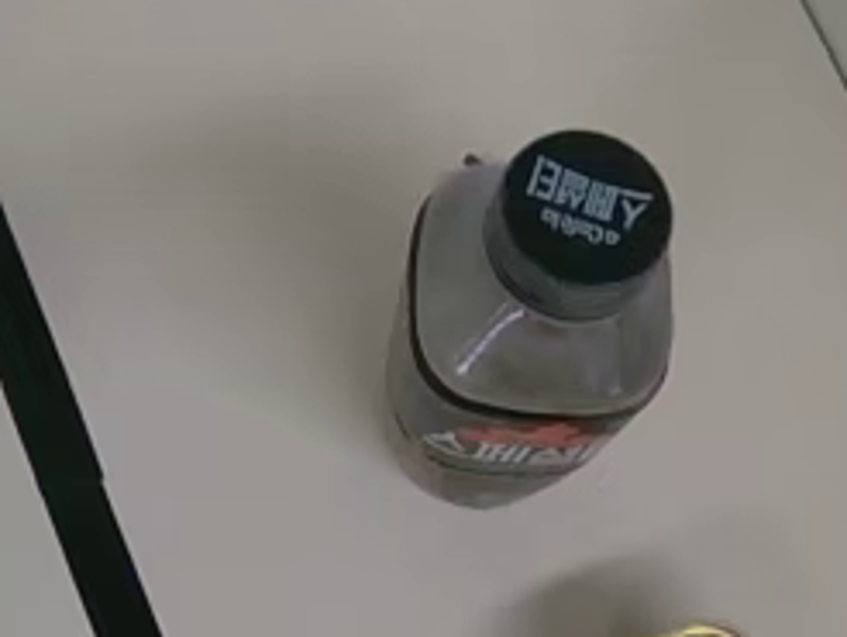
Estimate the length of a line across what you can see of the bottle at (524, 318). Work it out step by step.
Real size ≈ 6.8 cm
Edge pixels: (397, 318), (673, 318)
Apparent size = 673 - 397 = 276 px
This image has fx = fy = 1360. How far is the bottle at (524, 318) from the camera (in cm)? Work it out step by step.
Distance from the camera = focal length · real size / apparent size = 1360 · 6.8 / 276 = 33.5 cm
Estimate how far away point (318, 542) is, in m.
0.43
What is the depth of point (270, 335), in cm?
44.6
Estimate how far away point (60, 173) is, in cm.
44.9
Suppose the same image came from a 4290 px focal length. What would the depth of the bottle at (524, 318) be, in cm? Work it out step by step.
Distance from the camera = focal length · real size / apparent size = 4290 · 6.8 / 276 = 105.7 cm
